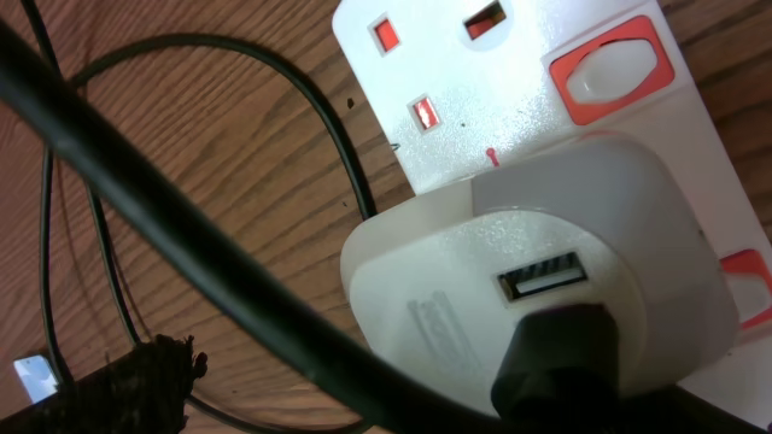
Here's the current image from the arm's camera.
Input: the 3d offset from hand to the white adapter at column 567, row 229 in hand frame
Options: right: 3 centimetres, down: 4 centimetres, back: 2 centimetres | left: 3 centimetres, up: 4 centimetres, back: 2 centimetres | right: 3 centimetres, up: 4 centimetres, back: 2 centimetres | left: 3 centimetres, down: 4 centimetres, back: 2 centimetres
Output: right: 3 centimetres, up: 4 centimetres, back: 2 centimetres
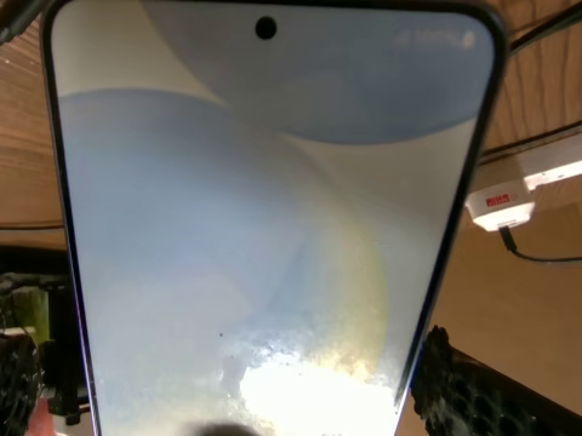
Input: the 3d offset from hand to the phone at column 269, row 122 in hand frame
Options: right: 1 centimetre, down: 6 centimetres, forward: 0 centimetres | right: 1 centimetre, up: 6 centimetres, forward: 0 centimetres
Output: right: 1 centimetre, up: 6 centimetres, forward: 0 centimetres
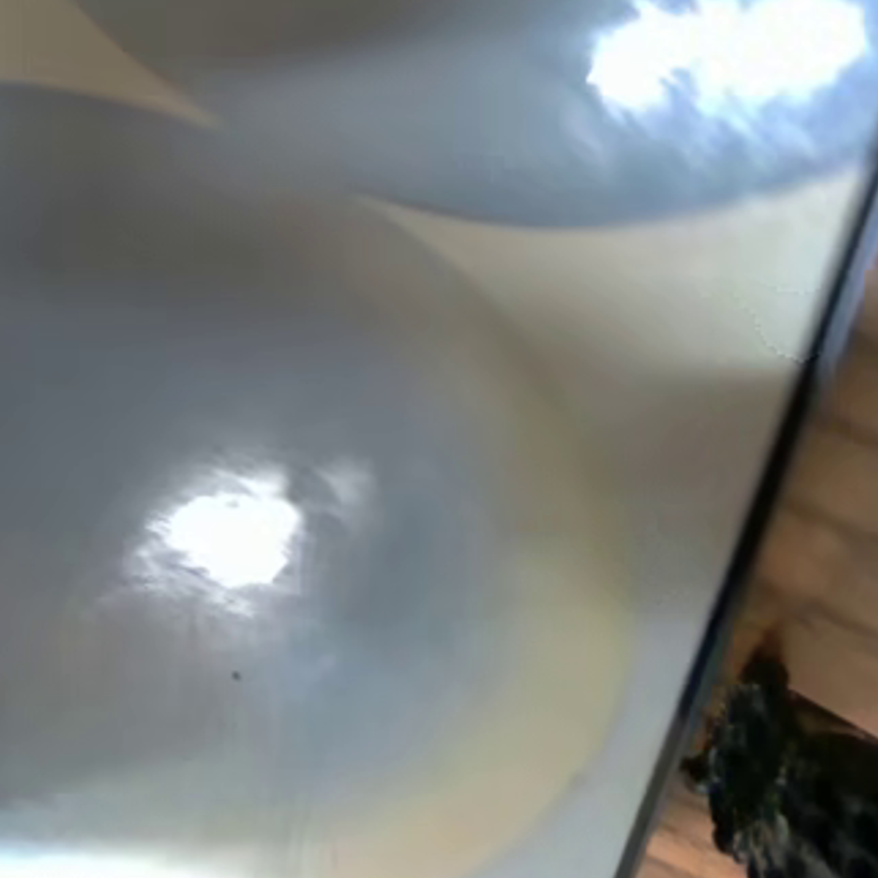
Input: the 3d offset from hand to the phone at column 325, row 233 in hand frame
Options: left: 0 centimetres, down: 5 centimetres, back: 0 centimetres | left: 0 centimetres, up: 5 centimetres, back: 0 centimetres
Output: left: 0 centimetres, up: 5 centimetres, back: 0 centimetres
